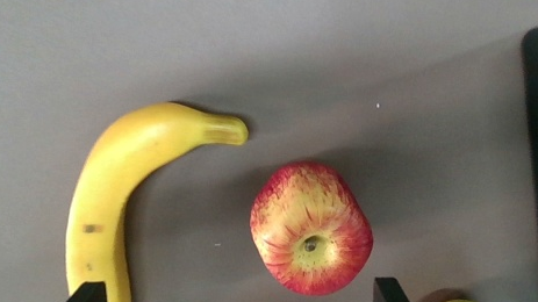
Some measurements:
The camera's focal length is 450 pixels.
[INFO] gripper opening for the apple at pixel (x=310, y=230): 6.2 cm
